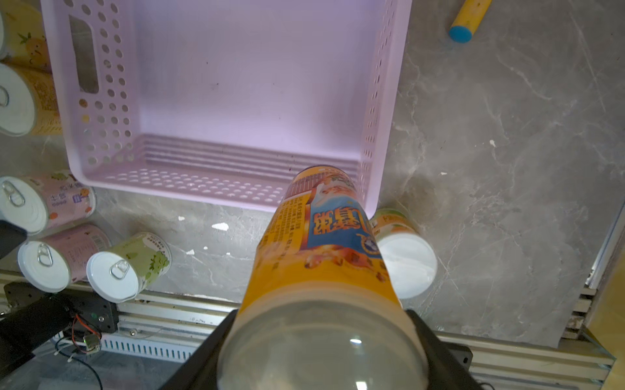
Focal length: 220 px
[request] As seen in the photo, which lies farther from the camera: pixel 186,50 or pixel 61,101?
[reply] pixel 186,50
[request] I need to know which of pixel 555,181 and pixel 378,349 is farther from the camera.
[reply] pixel 555,181
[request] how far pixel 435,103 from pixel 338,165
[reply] 14.3 centimeters
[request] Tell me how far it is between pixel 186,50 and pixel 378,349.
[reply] 36.6 centimeters
